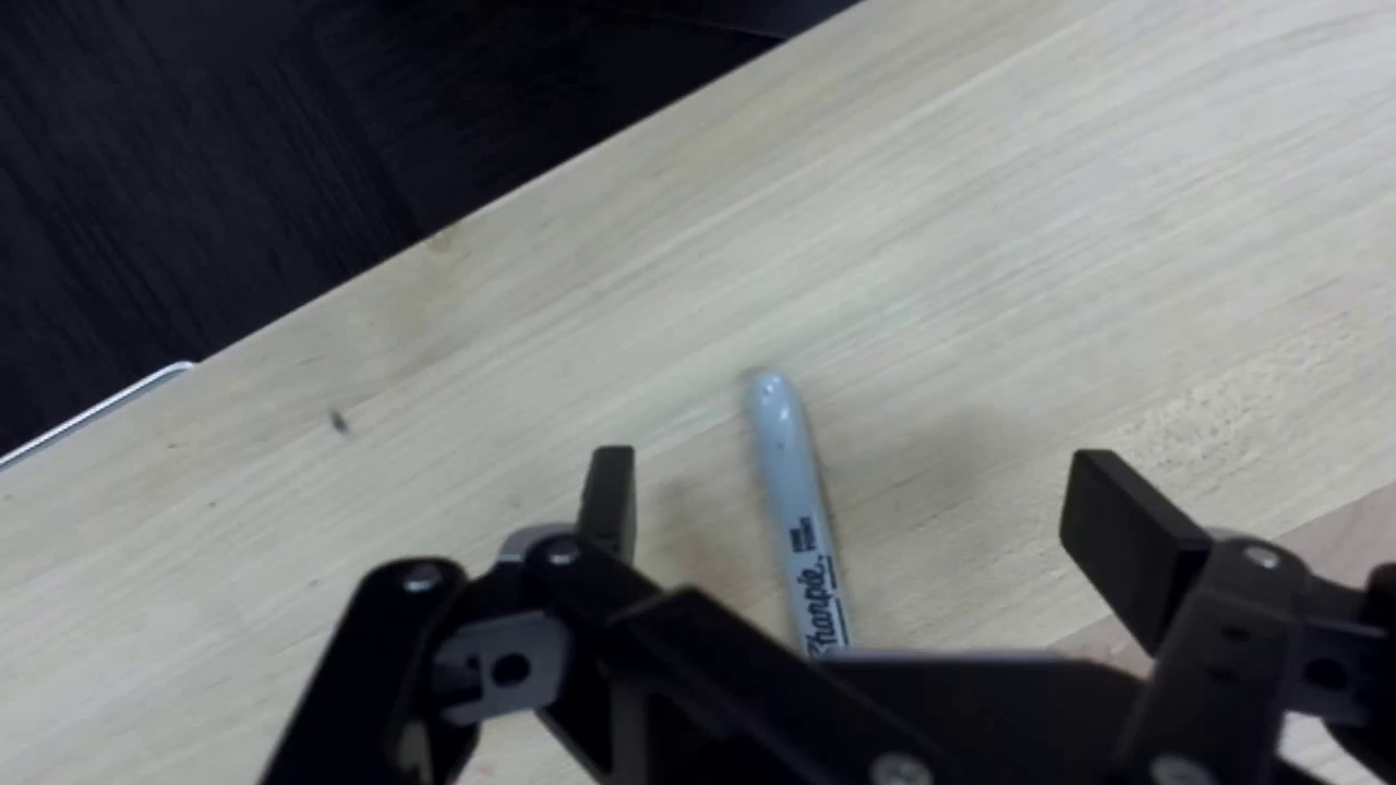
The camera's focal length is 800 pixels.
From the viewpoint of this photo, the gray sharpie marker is 7.0 in away.
